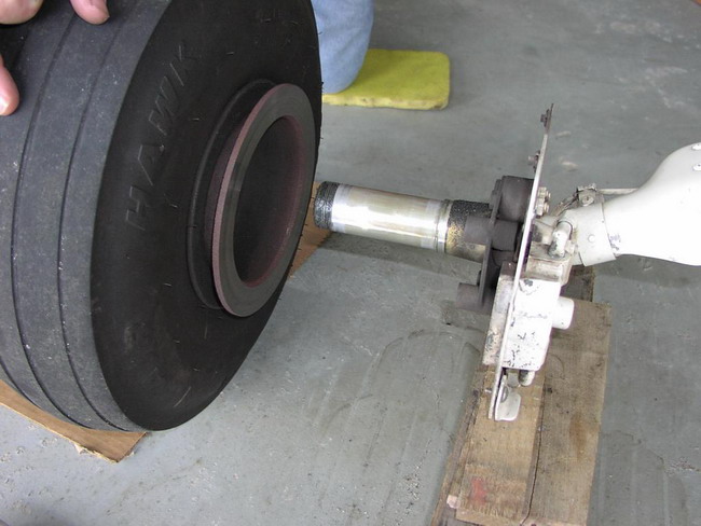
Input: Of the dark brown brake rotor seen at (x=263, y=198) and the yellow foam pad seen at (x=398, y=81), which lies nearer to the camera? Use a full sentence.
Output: Between the dark brown brake rotor seen at (x=263, y=198) and the yellow foam pad seen at (x=398, y=81), the lens is nearest to the dark brown brake rotor.
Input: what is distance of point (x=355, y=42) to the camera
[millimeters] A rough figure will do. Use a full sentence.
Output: Point (x=355, y=42) has a depth from the camera of 1106 mm.
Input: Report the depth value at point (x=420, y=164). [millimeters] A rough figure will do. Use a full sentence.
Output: In this image, the depth of point (x=420, y=164) is roughly 1046 mm.
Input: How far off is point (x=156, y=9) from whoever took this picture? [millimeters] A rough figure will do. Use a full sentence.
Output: Point (x=156, y=9) has a depth from the camera of 621 mm.
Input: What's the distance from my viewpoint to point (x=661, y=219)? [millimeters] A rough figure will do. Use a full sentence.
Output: Judging by eye, point (x=661, y=219) is 702 mm from the camera.
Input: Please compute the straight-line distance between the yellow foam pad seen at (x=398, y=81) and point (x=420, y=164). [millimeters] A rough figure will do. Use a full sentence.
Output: Point (x=420, y=164) lies at a distance from the yellow foam pad seen at (x=398, y=81) of about 154 mm.
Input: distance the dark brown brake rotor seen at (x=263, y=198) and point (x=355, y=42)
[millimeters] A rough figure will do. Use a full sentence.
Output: The segment joining the dark brown brake rotor seen at (x=263, y=198) and point (x=355, y=42) has a length of 377 mm.
